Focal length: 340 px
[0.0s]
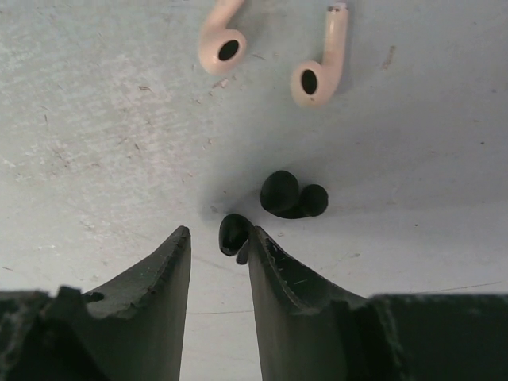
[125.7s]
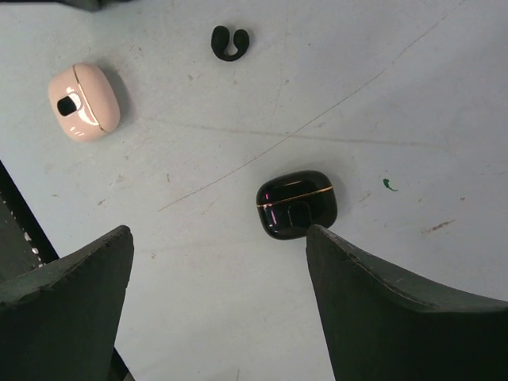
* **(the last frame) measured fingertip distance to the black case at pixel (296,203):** 9.7 cm.
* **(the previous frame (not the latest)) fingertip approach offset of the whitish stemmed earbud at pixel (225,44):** 1.4 cm.
